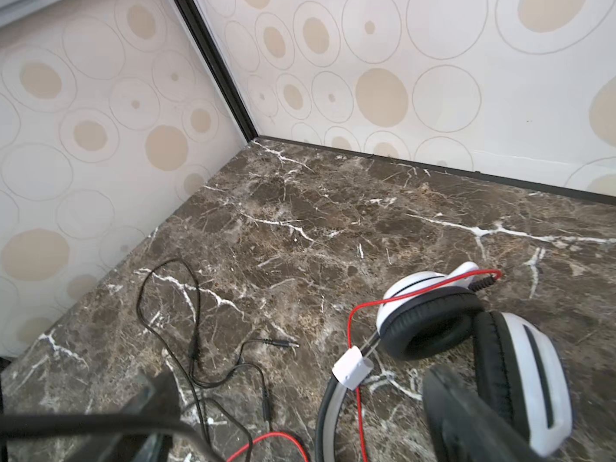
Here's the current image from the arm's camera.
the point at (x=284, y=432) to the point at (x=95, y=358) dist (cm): 36.6
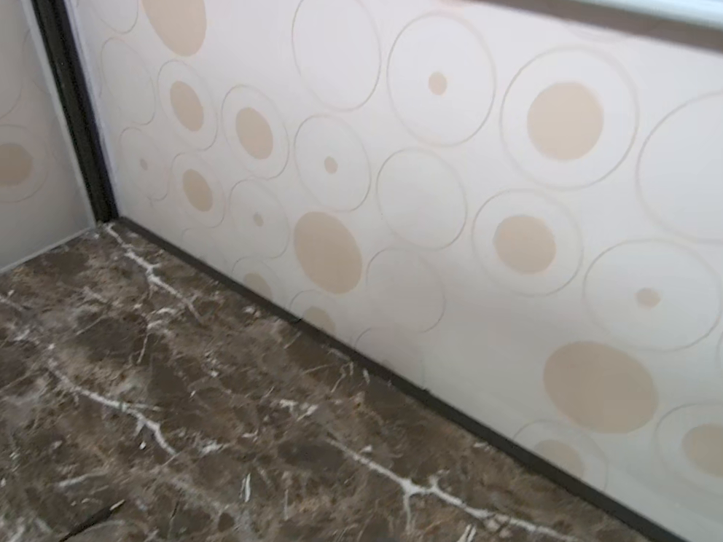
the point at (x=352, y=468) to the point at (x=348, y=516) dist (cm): 4.7
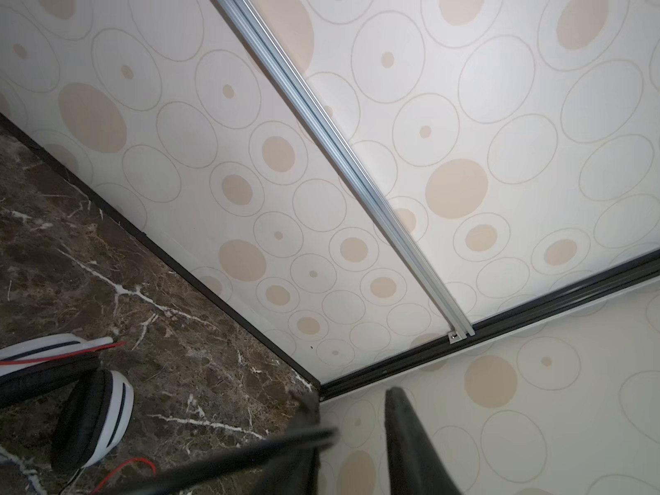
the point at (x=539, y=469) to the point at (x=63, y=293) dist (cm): 77.0
